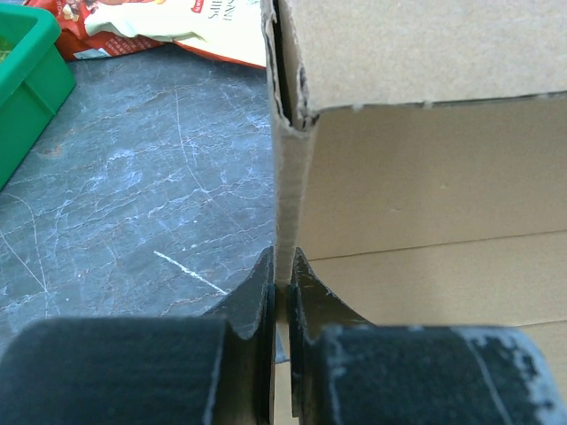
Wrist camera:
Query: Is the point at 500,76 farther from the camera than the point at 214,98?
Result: no
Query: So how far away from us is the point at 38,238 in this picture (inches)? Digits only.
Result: 10
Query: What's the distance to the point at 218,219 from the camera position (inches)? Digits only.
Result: 10
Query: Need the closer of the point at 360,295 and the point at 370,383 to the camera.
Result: point at 370,383
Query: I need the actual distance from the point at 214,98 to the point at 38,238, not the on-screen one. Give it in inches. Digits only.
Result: 7
